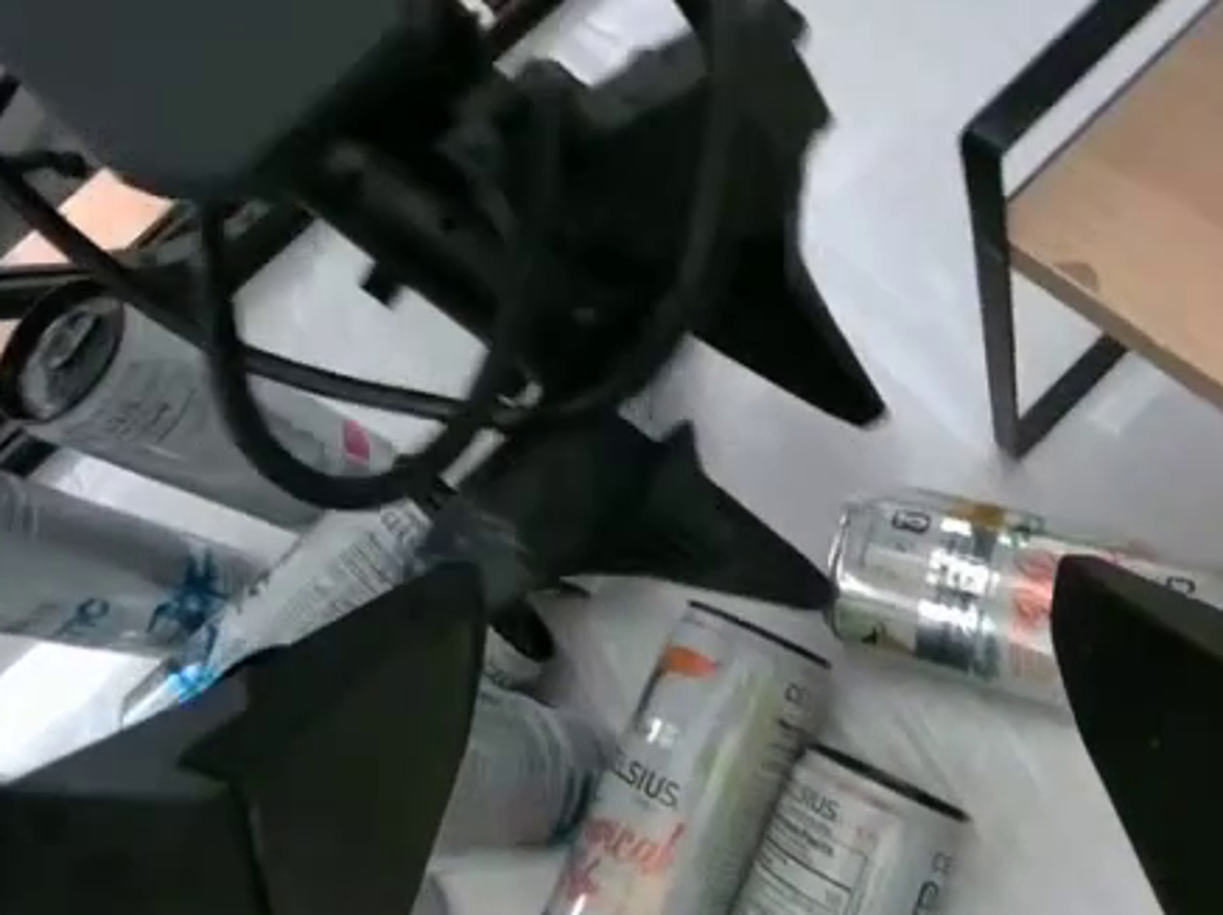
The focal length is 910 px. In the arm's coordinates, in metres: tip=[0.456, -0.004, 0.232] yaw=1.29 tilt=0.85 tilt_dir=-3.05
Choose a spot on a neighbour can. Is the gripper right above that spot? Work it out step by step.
Neighbour can: pixel (535, 751)
Going straight down, the gripper lands at: (983, 762)
Gap right in the image ≈ -0.127 m
Gap up in the image ≈ 0.000 m
Image right, in the arm's axes = (cos(yaw), sin(yaw)) = (cos(1.29), sin(1.29)) = (0.277, 0.961)
Image up, in the arm's axes = (-sin(yaw), cos(yaw)) = (-0.961, 0.277)
Move = gap right × image right + gap up × image up = -0.127 × (0.277, 0.961) + 0.000 × (-0.961, 0.277) = (-0.035, -0.122) m
New position = tip + move = (0.456, -0.004) + (-0.035, -0.122) = (0.421, -0.126) m
Length of the move = √((-0.035)² + (-0.122)²) = 0.127 m
Lined up (within 0.02 m)? 0.127 ≥ 0.02, so no
